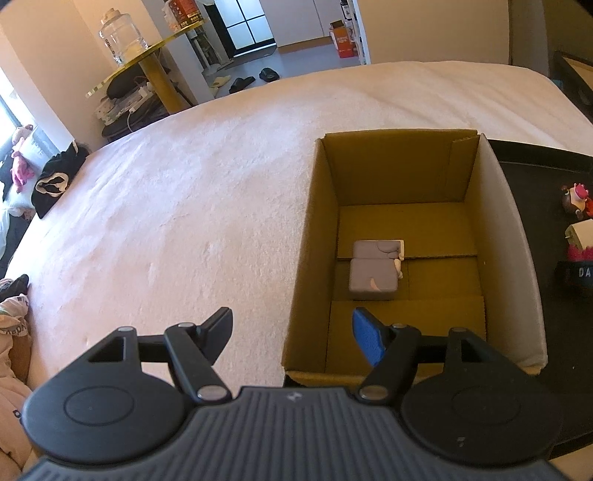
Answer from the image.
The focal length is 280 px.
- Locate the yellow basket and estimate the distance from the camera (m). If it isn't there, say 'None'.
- None
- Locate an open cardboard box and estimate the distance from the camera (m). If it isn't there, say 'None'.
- 512,237, 0.142 m
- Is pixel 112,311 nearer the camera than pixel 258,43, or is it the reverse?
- Pixel 112,311
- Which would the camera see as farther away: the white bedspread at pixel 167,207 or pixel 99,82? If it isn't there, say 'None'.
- Pixel 99,82
